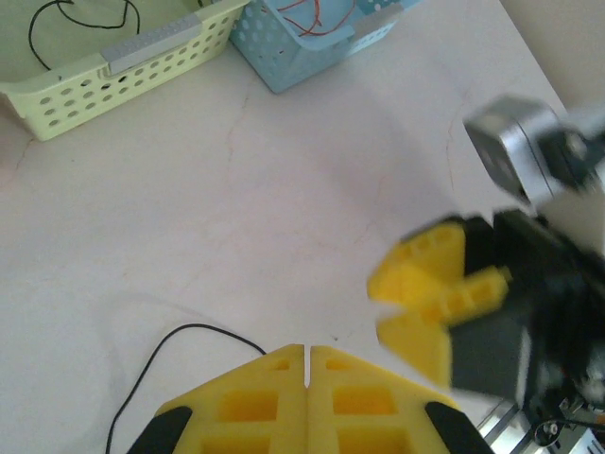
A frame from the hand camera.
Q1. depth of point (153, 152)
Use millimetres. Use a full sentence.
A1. Point (153, 152) appears at a camera distance of 322 mm.

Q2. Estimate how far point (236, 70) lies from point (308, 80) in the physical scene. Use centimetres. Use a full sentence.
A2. The distance from point (308, 80) to point (236, 70) is 8.1 cm.

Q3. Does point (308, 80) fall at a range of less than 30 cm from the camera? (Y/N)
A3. N

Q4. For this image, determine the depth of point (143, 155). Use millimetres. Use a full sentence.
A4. From the lens, point (143, 155) is about 318 mm away.

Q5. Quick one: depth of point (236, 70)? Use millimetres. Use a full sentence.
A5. The camera sees point (236, 70) at a depth of 378 mm.

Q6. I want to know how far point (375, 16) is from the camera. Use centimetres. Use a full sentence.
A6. From the lens, point (375, 16) is about 35.6 cm away.

